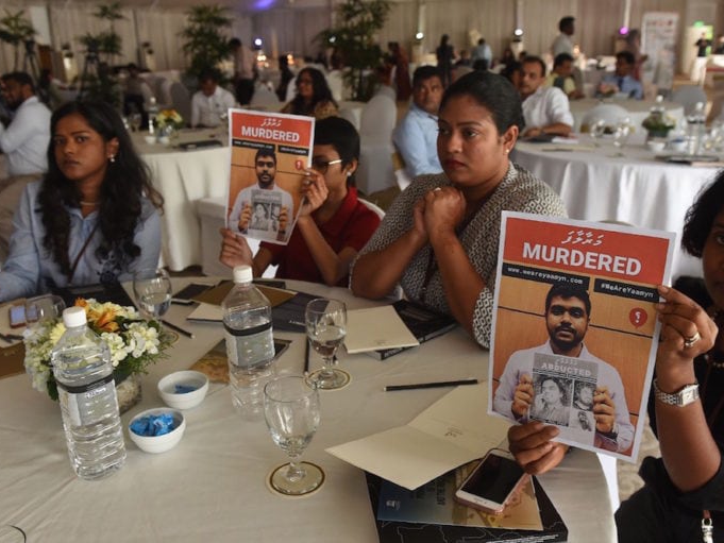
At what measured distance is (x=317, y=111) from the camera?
17.3ft

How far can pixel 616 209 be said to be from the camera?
4017mm

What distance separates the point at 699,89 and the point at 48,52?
14.2 metres

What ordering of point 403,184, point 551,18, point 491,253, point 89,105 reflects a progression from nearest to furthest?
point 491,253
point 89,105
point 403,184
point 551,18

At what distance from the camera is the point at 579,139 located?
4993 millimetres

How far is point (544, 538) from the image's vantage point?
910 mm

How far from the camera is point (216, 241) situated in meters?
4.29

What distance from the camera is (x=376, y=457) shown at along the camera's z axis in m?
1.06

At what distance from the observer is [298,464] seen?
3.62 ft

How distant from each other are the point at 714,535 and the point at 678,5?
1930cm

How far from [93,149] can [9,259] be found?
0.52 meters

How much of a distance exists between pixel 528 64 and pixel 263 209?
485 cm

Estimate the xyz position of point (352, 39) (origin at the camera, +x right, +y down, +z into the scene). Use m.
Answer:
(-0.15, -3.56, 9.11)

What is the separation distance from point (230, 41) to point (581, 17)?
40.8 ft

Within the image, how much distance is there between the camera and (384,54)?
9474mm

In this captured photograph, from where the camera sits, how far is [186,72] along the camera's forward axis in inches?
385

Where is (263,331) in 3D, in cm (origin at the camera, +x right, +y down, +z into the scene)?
(-23, 14, 140)

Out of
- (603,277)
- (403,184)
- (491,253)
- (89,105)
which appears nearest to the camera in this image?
(603,277)

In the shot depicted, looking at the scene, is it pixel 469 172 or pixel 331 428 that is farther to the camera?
pixel 469 172

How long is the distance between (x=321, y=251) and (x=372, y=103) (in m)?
4.78

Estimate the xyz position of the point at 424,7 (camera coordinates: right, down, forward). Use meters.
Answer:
(1.98, -8.30, 18.66)

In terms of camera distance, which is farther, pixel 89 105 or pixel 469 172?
pixel 89 105

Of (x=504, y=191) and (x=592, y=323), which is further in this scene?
(x=504, y=191)
